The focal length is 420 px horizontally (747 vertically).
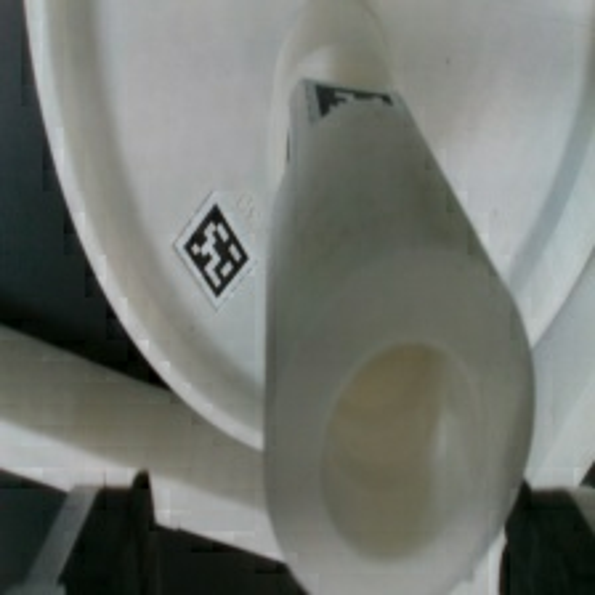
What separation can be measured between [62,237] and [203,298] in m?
0.062

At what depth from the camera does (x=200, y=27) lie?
147mm

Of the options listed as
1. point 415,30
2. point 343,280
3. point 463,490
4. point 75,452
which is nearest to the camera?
point 343,280

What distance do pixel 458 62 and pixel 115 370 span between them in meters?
0.177

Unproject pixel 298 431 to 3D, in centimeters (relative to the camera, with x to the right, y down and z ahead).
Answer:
(-0.1, 1.4, 7.4)

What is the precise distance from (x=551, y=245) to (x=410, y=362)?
0.118m

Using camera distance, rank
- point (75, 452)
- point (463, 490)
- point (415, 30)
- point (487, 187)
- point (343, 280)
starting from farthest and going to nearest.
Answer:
point (75, 452) > point (487, 187) > point (415, 30) > point (463, 490) > point (343, 280)

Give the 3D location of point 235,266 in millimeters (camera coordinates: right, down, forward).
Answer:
(-29, -6, 184)

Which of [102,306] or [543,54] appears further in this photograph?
[102,306]

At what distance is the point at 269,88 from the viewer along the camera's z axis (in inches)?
6.08

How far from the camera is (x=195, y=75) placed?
6.04 inches

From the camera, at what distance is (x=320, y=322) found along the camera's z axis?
6.6 centimetres

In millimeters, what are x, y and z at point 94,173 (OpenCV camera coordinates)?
(-80, -26, 163)

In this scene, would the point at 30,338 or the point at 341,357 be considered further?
the point at 30,338

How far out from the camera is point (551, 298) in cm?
17.9

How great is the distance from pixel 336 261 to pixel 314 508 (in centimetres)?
2.9

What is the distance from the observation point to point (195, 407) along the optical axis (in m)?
0.203

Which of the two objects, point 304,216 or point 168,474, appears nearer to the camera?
point 304,216

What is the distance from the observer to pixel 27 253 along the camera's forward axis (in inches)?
7.40

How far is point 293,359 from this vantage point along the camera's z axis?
68 millimetres

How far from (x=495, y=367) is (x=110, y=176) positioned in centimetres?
14.7

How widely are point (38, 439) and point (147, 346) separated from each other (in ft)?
0.197

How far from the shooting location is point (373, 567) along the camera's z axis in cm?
8.5
